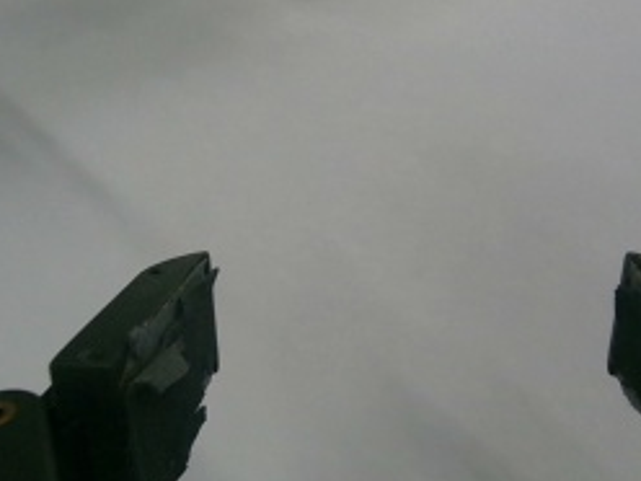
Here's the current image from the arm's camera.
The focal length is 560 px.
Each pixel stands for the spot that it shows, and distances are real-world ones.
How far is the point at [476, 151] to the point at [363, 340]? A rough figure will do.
around 89 mm
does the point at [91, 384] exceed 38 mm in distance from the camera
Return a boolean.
true
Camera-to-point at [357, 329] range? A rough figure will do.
around 181 mm
